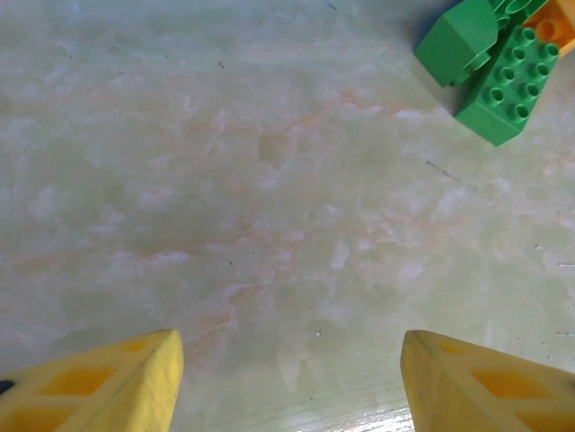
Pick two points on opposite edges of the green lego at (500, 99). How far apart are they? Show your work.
Actual span ≈ 6.3 cm
Edges: (481, 135), (535, 34)
Span in the image = √((535 - 481)² + (135 - 34)²) = 115 px
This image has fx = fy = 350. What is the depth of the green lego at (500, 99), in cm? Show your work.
Depth = focal length × actual span / span in the image = 350 × 6.3 / 115 = 19.2 cm
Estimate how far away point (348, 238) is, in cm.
18.2
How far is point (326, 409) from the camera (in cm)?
16.3
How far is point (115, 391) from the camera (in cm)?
6.1
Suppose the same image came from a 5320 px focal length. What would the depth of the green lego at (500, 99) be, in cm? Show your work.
Depth = focal length × actual span / span in the image = 5320 × 6.3 / 115 = 291.4 cm
